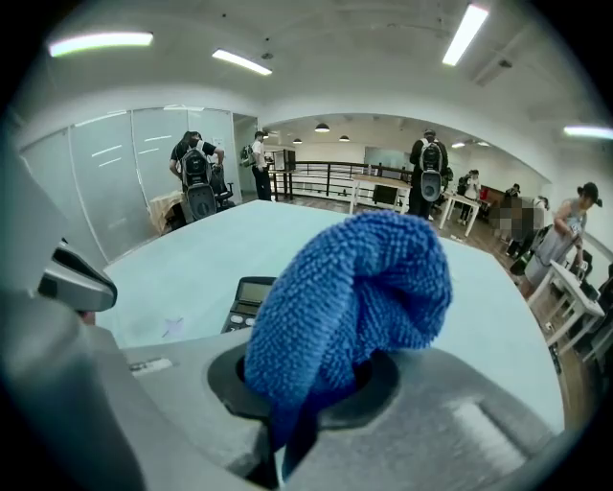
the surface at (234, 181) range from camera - 3227 mm.
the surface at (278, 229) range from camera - 456 mm.
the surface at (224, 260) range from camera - 315 mm.
